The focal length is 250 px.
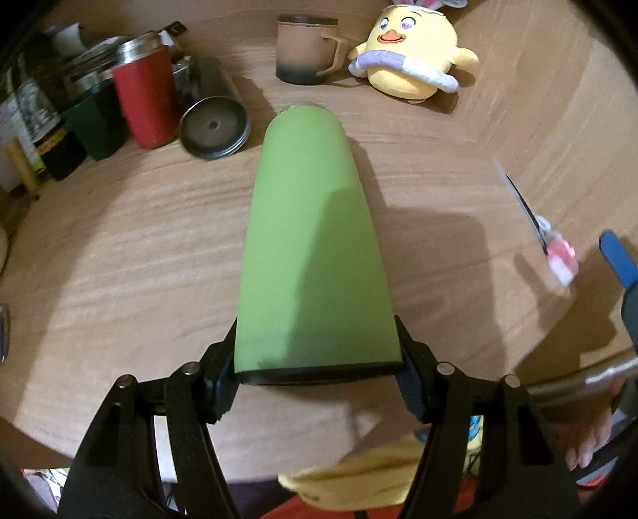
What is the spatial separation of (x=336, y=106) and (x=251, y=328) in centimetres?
29.8

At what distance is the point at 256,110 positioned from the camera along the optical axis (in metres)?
0.248

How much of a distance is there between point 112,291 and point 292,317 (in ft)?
0.475

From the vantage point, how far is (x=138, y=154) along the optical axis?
0.195m

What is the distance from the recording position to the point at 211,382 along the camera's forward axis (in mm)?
66

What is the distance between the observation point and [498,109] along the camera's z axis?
0.748ft

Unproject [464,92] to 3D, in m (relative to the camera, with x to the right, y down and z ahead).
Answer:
(0.238, -0.269, 0.275)

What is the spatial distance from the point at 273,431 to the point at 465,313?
0.465 feet

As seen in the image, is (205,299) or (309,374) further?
(205,299)

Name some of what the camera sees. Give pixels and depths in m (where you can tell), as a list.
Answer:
- cup [315,240]: 0.084 m
- wooden desk [120,248]: 0.140 m
- plush chick [415,52]
- beige ceramic mug [305,50]: 0.248 m
- red steel tumbler [146,98]: 0.148 m
- round dark lid [215,128]: 0.178 m

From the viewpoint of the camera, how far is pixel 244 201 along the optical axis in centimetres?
17.3

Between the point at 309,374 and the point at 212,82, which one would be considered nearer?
the point at 309,374

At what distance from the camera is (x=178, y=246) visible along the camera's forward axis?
148 mm

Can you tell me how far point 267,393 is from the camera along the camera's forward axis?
11.1 centimetres

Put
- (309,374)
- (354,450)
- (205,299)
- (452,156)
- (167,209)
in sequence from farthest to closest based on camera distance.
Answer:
(452,156), (167,209), (205,299), (354,450), (309,374)

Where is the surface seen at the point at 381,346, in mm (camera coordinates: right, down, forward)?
(20, 28, 73)

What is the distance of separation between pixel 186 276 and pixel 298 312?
102 mm

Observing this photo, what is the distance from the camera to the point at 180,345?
0.116 metres
